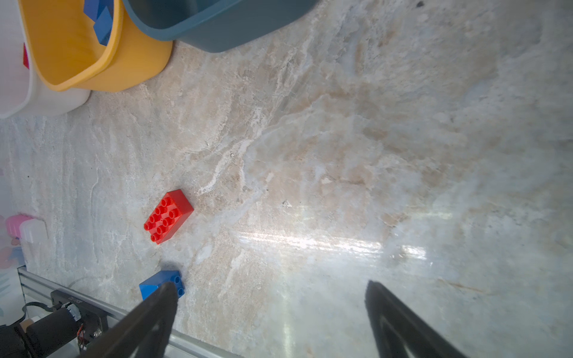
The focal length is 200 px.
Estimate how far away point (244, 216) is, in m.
0.214
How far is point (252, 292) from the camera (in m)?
0.225
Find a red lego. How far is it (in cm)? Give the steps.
Position in the image: (174, 209)
Endpoints: (150, 236), (184, 196)
Size in pixels = √((184 − 150)² + (236 − 196)²) = 52 px
True size ≈ 6.4 cm
Depth = focal length × true size ÷ size in pixels = 200 × 6.4 ÷ 52 = 24.6 cm
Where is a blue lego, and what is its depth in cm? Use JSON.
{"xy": [160, 276], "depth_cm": 26.4}
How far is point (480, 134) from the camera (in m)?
0.130
